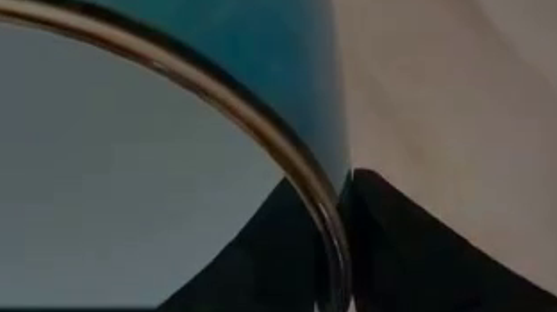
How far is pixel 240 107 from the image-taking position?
76 mm

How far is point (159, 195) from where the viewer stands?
0.412ft

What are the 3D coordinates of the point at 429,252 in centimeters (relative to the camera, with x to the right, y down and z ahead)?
(1.9, 1.2, 7.4)

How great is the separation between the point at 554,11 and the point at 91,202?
0.230 meters

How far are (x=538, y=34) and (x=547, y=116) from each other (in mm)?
39

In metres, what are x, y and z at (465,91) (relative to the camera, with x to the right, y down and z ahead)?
(0.090, -0.031, 0.276)

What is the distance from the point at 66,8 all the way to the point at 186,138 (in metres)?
0.057

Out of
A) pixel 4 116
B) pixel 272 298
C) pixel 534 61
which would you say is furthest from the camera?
pixel 534 61

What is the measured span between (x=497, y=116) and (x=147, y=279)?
0.204 m

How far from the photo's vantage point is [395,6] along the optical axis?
276mm

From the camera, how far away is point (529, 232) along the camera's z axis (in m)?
0.281

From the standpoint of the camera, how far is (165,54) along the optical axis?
0.234ft

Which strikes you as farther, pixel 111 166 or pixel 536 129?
pixel 536 129

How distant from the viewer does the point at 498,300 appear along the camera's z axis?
2.46 inches

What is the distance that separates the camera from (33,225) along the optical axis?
0.403ft

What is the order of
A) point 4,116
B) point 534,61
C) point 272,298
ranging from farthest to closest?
point 534,61 → point 4,116 → point 272,298

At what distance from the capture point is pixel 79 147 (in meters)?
0.121

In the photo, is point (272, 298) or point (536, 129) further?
point (536, 129)

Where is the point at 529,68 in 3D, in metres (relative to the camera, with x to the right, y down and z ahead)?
(0.119, -0.041, 0.268)

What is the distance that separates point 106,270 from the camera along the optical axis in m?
0.127

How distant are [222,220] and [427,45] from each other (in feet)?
0.613

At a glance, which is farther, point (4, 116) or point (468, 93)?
point (468, 93)
